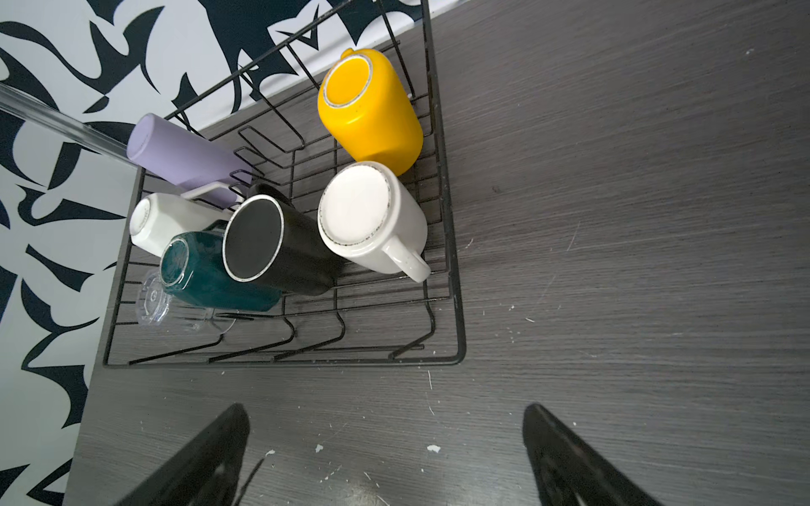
> Which way should I jog the tool to line it up with the teal mug seen at column 195, row 278, left or right?
A) right
B) left
B
> What is the fingertip distance to the plain white mug seen at column 372, row 224?
A) 6.0 inches
B) 3.7 inches
C) 2.3 inches
A
> Guess how far the teal mug seen at column 195, row 278 is from the lens.
A) 5.6 inches
B) 10.7 inches
B
> How far must the jaws travel forward to reach the level of the yellow mug seen at column 367, row 113?
A) 13.7 inches
B) 8.3 inches
C) 5.0 inches
B
> Tell me whether the yellow mug seen at column 367, row 113 is above or below the gripper axis in the wrist view, and how far.
A) up 3.2 inches
B) down 3.2 inches
A
